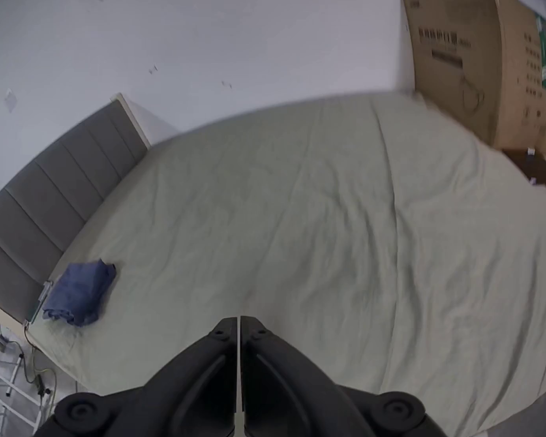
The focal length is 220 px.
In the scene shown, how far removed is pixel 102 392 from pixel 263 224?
447mm

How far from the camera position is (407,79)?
84.6cm

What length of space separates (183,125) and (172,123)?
70 mm

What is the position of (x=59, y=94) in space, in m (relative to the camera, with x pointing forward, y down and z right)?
(0.851, -0.864, -1.349)

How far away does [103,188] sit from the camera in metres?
0.81

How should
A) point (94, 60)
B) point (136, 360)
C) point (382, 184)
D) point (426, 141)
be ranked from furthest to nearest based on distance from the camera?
point (94, 60) → point (426, 141) → point (382, 184) → point (136, 360)

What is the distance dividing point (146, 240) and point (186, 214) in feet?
0.41

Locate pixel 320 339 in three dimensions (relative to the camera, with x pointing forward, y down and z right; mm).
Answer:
(267, 157, 67)

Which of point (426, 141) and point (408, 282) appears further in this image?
point (426, 141)

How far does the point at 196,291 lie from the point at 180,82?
1.05 metres

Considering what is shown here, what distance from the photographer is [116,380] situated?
0.802ft

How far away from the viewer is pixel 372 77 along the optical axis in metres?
0.87

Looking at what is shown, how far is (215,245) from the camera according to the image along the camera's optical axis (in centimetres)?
43.1

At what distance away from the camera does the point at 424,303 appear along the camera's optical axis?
0.26m

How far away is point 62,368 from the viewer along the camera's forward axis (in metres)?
0.25

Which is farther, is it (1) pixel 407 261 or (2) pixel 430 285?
(1) pixel 407 261

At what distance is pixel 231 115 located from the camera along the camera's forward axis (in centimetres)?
106.5

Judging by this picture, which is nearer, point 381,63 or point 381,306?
point 381,306

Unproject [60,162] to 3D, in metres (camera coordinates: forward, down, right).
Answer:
(0.590, -0.240, -0.820)

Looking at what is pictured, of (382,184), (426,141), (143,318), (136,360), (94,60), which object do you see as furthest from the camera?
(94,60)

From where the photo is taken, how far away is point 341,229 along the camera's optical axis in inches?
15.42

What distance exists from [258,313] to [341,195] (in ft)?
0.92

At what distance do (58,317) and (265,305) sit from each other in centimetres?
55.0
